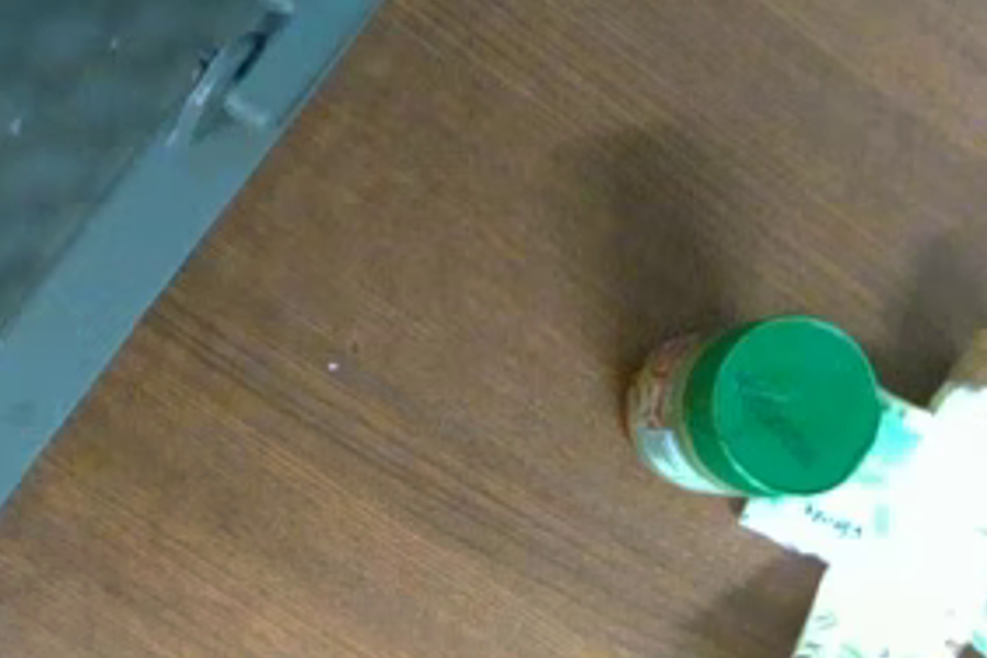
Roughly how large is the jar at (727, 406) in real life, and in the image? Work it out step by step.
True size ~ 9.5 cm
Edges: (628, 406), (880, 406)
Size in the image = 880 - 628 = 252 px
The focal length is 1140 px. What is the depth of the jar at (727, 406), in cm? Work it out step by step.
Distance from the camera = focal length * true size / size in the image = 1140 * 9.5 / 252 = 43.0 cm
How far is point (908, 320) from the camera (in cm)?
50.9
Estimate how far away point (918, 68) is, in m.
0.517
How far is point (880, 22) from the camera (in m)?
0.515
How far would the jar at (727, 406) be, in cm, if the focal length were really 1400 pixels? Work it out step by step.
Distance from the camera = focal length * true size / size in the image = 1400 * 9.5 / 252 = 52.8 cm
